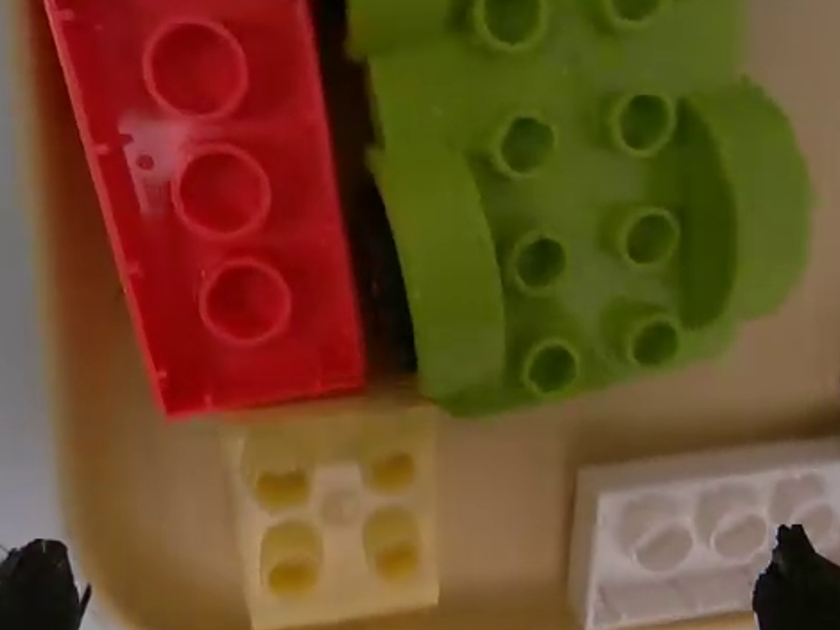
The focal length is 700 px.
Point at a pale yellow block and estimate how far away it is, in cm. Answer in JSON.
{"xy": [339, 518], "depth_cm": 11.1}
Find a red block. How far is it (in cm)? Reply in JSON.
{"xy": [208, 163], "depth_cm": 9.4}
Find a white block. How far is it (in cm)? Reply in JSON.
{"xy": [719, 525], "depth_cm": 13.8}
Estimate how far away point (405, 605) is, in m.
0.120
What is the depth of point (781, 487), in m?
0.139
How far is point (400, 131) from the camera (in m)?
0.091
